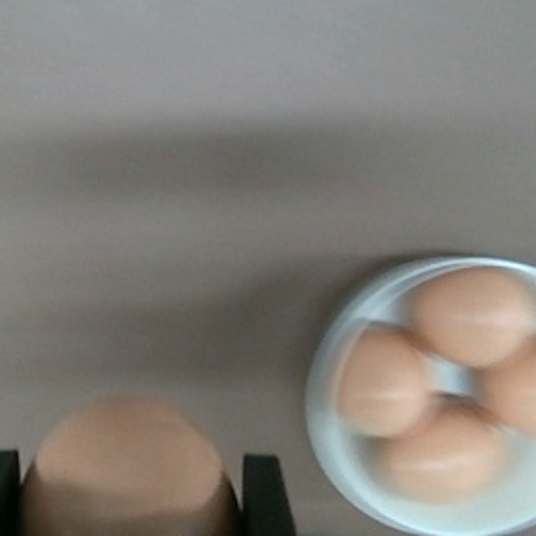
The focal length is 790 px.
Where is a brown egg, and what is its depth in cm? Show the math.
Location: (471, 314)
Endpoints: (416, 335), (531, 297)
Apparent size = sqrt((531 - 416)^2 + (335 - 297)^2) = 121 px
Actual size ≈ 4.5 cm
Depth = focal length * actual size / apparent size = 790 * 4.5 / 121 = 29.4 cm
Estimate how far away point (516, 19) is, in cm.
32.6
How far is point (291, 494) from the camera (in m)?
0.371
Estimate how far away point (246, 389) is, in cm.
36.0
